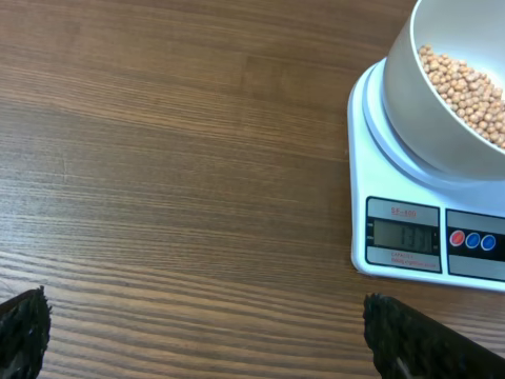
**Gripper-frame vertical error to the white bowl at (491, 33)? Round it.**
7 cm up

**So is the white bowl left of the fingers, or right of them?**
Right

**I need to center on the scale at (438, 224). Shift left or right?**
Right

